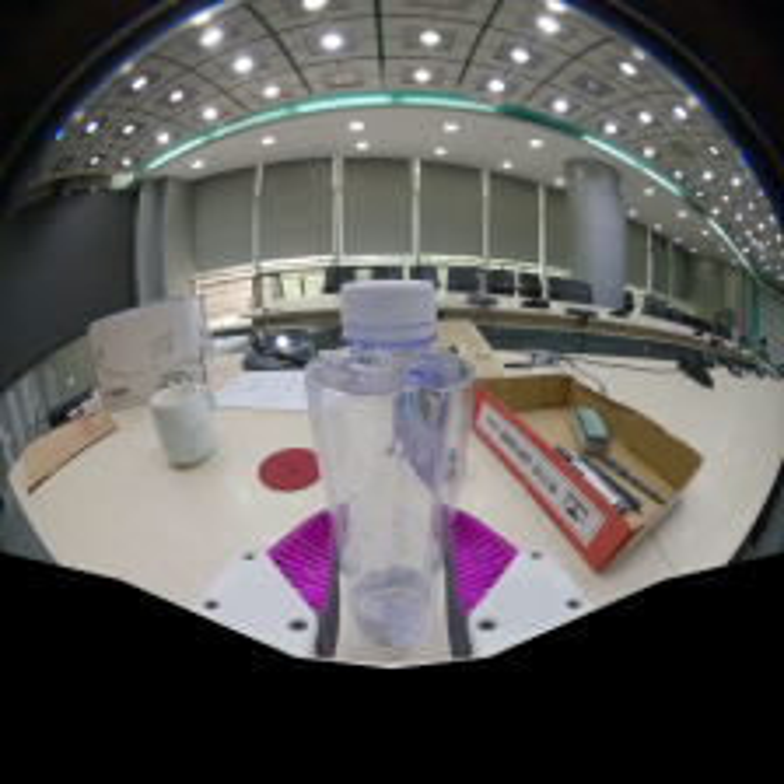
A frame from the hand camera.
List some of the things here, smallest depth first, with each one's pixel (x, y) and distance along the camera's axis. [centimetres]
1. white mug: [183, 414], 33.4 cm
2. orange cardboard box: [519, 421], 35.5 cm
3. red round coaster: [288, 470], 37.4 cm
4. white paper sheet: [257, 390], 61.4 cm
5. black office chair: [575, 292], 302.5 cm
6. black office chair: [460, 278], 452.3 cm
7. black office chair: [334, 281], 460.1 cm
8. black office chair: [498, 281], 498.7 cm
9. black office chair: [526, 281], 532.2 cm

